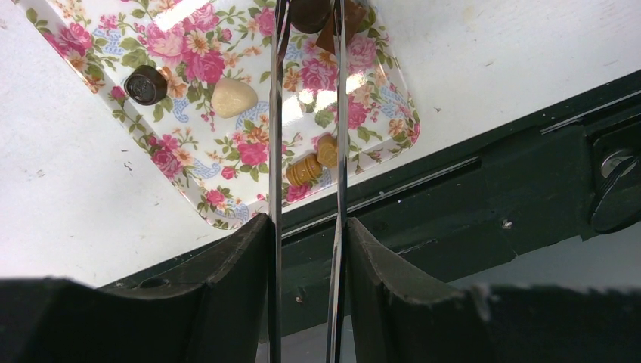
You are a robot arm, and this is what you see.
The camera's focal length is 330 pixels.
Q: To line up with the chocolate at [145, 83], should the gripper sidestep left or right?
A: Left
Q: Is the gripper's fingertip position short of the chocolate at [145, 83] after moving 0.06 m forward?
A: Yes
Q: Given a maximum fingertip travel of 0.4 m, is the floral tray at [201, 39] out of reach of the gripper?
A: No
